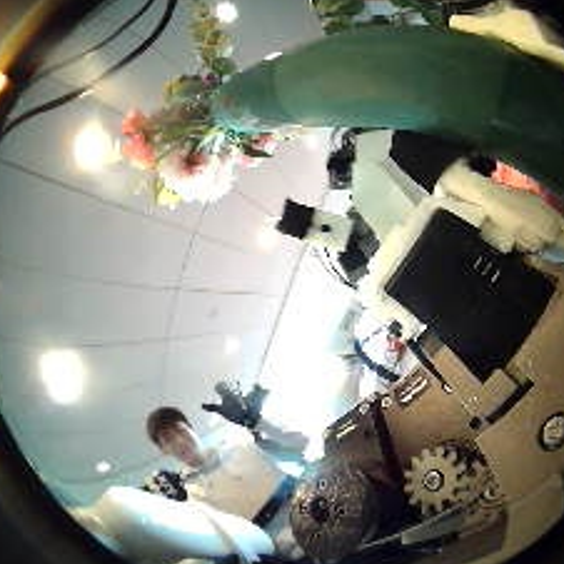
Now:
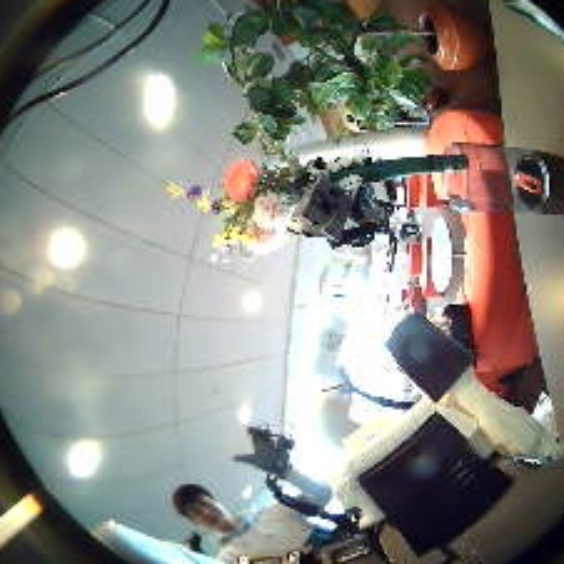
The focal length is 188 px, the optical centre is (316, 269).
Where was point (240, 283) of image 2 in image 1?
[257, 212]
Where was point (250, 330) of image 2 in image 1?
[259, 264]
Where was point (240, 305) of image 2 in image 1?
[255, 237]
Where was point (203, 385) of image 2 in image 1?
[201, 307]
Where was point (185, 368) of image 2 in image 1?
[188, 286]
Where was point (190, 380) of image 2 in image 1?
[190, 300]
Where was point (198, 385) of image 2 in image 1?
[196, 306]
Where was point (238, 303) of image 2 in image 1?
[253, 234]
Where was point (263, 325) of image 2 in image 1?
[271, 262]
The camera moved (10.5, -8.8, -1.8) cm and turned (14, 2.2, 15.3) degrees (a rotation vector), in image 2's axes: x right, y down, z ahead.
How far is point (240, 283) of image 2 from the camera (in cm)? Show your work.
Match in image 1: (257, 212)
Lens distortion: small
With the camera's turn undone = (257, 212) rotated by (-14, -2.2, -15.3) degrees = (244, 277)
Shift in y = 277 - 283 = -6 px, too small to triangulate
Depth by eye ≈ 234.9 cm
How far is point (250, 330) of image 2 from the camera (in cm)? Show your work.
Match in image 1: (259, 264)
Lens distortion: small
With the camera's turn undone = (259, 264) rotated by (-14, -2.2, -15.3) degrees = (256, 327)
Shift in x = 256 - 250 = 6 px, too small to triangulate
Depth by eye ≈ 244.7 cm
